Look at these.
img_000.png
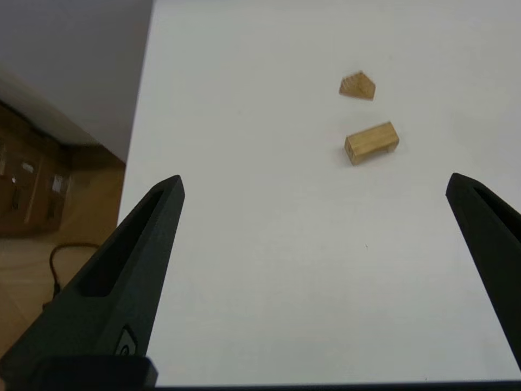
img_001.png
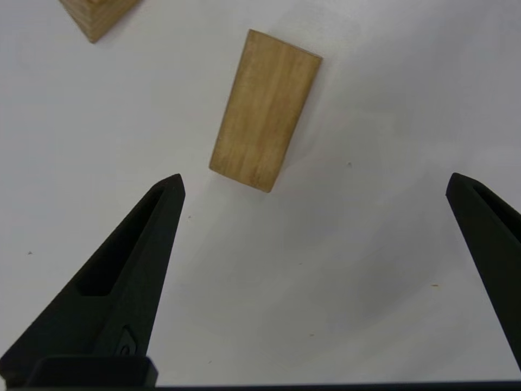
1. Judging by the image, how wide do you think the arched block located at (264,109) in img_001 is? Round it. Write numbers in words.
One inch.
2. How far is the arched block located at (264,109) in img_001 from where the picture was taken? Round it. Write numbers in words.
Five inches.
